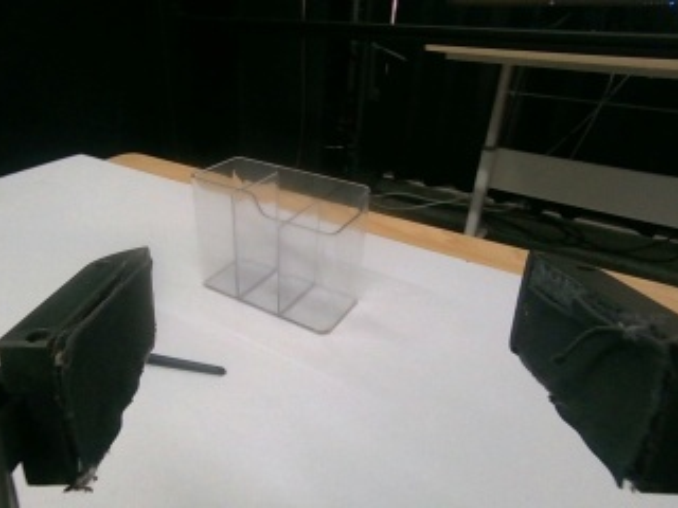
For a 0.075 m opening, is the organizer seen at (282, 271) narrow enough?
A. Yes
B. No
B. No

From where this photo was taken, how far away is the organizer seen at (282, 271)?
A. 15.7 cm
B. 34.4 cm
B. 34.4 cm

